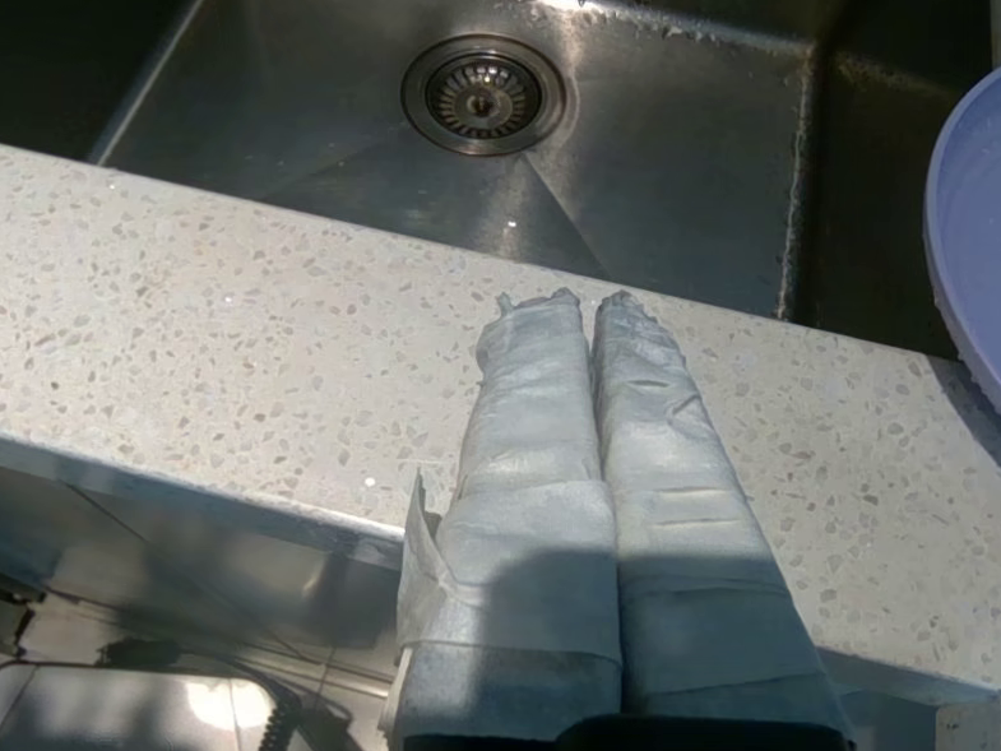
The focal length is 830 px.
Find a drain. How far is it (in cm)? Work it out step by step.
Pixel: (480, 82)
Opposite edges: (402, 95), (562, 95)
Span in pixels = 562 - 402 = 160 px
Physical span ~ 12.3 cm
Distance from the camera = focal length * physical span / span in pixels = 830 * 12.3 / 160 = 63.8 cm
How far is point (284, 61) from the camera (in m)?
0.645
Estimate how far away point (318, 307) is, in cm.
26.5
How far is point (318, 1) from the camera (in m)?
0.678
